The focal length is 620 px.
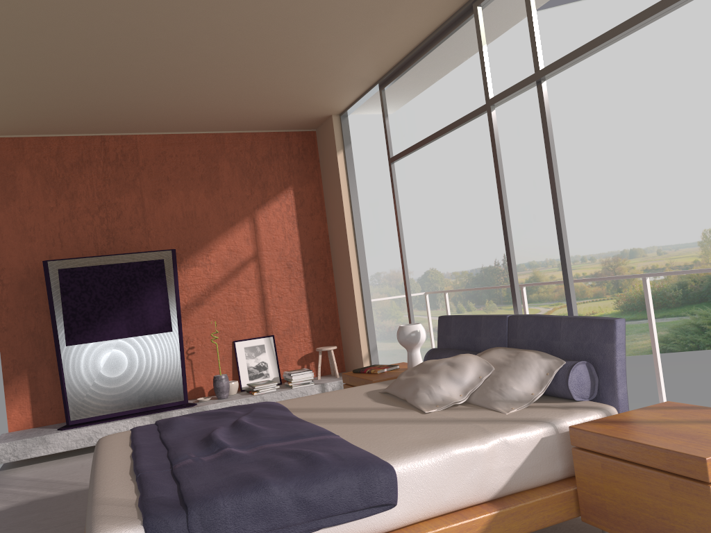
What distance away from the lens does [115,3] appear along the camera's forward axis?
379cm

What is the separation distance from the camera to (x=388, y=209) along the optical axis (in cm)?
2405

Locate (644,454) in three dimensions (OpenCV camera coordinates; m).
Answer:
(1.02, 0.66, 2.16)

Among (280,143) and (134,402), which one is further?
(280,143)

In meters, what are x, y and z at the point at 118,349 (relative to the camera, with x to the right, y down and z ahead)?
(-2.27, 0.80, 5.91)

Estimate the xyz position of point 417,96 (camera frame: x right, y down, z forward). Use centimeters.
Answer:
(239, -653, 2367)

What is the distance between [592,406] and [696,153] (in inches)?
839

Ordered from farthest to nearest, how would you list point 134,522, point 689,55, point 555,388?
point 689,55 > point 555,388 > point 134,522

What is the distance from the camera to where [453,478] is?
240 cm

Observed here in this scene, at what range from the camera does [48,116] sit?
568 cm

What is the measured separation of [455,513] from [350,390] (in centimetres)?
169

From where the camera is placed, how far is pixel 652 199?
21.2 meters

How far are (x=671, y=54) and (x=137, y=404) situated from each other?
21.7 meters

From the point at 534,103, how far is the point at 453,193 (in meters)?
4.32

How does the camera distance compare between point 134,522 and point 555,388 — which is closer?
point 134,522

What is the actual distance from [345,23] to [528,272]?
63.0 ft

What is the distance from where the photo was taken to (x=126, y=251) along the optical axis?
6426 mm

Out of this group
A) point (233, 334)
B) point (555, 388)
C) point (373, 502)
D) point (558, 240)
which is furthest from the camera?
point (233, 334)

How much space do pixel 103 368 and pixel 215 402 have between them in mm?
1109

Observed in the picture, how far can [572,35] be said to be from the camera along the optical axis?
72.2 feet

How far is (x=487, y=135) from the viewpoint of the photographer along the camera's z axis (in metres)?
22.9

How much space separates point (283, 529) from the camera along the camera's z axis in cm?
212

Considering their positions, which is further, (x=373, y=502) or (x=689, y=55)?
(x=689, y=55)
